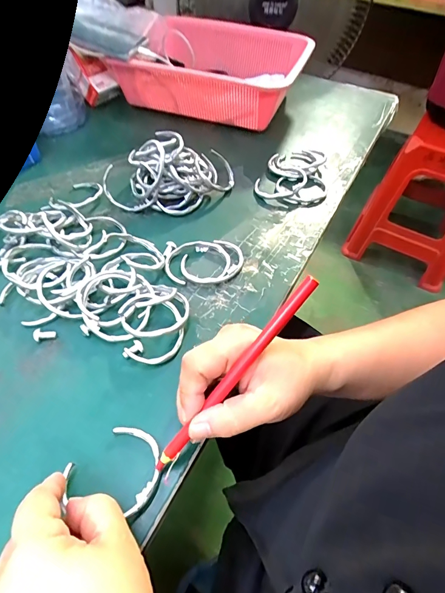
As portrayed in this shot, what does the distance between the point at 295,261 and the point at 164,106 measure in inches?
13.89

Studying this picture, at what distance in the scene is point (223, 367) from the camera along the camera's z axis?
0.741 ft

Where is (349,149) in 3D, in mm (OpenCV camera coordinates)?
(190, -219, 516)

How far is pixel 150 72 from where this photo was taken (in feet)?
1.629

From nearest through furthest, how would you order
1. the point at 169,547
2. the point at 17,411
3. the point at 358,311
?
the point at 17,411, the point at 169,547, the point at 358,311

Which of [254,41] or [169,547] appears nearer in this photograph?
[254,41]

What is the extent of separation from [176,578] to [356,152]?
35.34 inches

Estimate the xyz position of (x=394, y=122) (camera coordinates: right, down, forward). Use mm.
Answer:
(932, -938, 1870)

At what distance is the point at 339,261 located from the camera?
1.369 meters

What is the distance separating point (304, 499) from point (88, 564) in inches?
5.30

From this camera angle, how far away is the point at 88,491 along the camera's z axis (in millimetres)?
238

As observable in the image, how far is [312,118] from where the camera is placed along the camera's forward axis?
56.9 centimetres

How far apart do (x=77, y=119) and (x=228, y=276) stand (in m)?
0.385

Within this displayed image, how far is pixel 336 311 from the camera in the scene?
1.226 m

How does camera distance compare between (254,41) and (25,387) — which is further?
(254,41)

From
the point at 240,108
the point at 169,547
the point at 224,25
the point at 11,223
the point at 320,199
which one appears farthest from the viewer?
the point at 169,547

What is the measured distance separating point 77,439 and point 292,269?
254mm

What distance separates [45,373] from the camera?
0.293 meters

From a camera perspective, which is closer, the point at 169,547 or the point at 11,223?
the point at 11,223

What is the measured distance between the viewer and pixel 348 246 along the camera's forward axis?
143.1 cm

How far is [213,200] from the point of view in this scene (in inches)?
17.18

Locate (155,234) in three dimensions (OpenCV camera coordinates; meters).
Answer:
(-0.077, -0.072, 0.400)

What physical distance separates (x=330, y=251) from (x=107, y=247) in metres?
1.165
